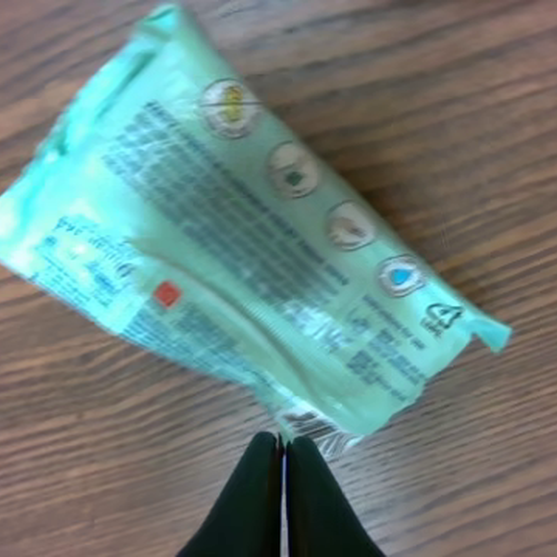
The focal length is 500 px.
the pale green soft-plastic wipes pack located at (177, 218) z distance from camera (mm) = 110
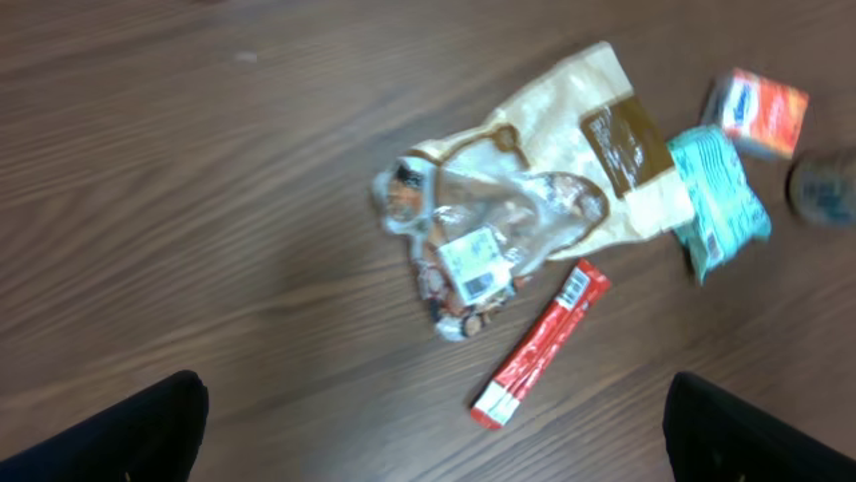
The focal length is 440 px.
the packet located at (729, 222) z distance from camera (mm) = 361
